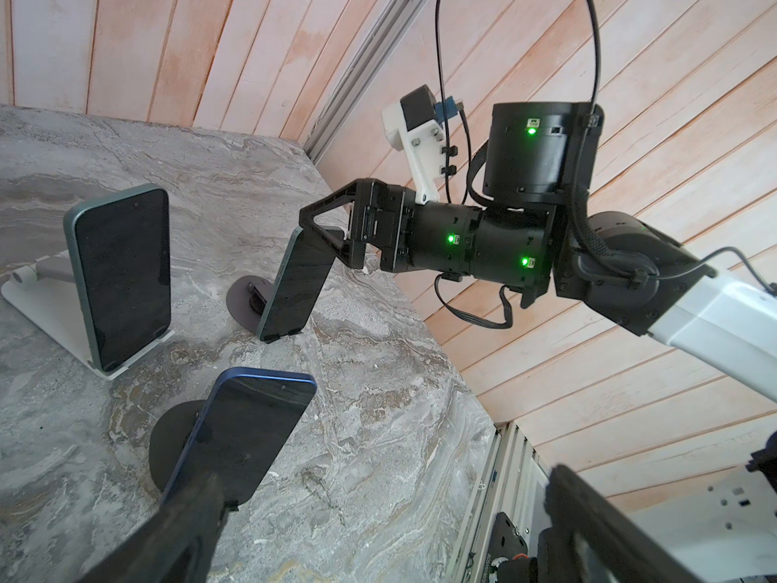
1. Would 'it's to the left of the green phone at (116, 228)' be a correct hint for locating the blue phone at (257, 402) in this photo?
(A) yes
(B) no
(B) no
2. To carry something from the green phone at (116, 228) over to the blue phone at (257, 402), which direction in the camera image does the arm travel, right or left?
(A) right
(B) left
(A) right
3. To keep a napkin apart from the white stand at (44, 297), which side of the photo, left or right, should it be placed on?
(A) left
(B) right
(B) right
